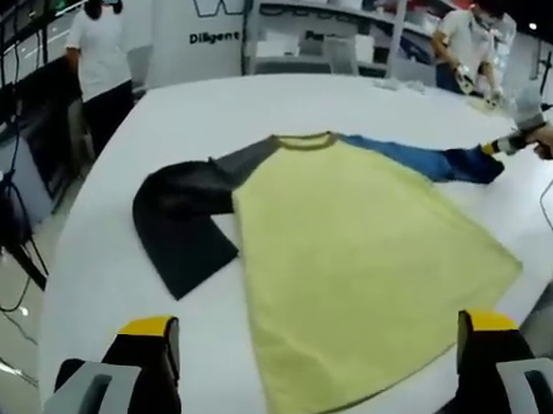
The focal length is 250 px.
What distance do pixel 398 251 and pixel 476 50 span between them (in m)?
1.84

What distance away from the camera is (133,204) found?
0.964 feet

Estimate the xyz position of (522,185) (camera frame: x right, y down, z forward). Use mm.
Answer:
(612, -54, 383)

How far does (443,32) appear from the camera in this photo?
42.80 inches

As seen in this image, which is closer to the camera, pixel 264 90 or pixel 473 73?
pixel 264 90

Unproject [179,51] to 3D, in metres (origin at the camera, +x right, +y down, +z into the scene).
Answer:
(-1.067, -1.563, 2.023)

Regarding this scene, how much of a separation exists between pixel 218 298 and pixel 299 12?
9.494ft

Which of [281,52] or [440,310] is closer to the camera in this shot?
[440,310]

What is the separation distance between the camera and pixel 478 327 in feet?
0.21

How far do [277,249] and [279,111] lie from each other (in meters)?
0.45

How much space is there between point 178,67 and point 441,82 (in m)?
2.41

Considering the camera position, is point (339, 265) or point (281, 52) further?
point (281, 52)

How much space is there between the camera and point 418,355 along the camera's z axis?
0.543ft

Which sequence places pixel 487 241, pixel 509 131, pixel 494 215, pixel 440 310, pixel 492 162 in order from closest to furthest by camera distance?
1. pixel 440 310
2. pixel 487 241
3. pixel 494 215
4. pixel 492 162
5. pixel 509 131

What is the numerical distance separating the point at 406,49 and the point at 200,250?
12.147 ft

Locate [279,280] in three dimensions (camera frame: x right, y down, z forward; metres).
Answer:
(0.001, 0.072, 0.236)

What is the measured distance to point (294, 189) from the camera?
0.35m

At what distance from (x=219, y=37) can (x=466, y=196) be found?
8.601ft

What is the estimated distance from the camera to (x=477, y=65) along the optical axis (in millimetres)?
1083

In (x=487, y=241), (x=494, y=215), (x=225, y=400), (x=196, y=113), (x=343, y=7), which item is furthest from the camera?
(x=343, y=7)

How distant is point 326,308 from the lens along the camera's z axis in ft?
0.70

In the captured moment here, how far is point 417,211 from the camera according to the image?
31.4 cm

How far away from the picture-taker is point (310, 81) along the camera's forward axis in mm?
912
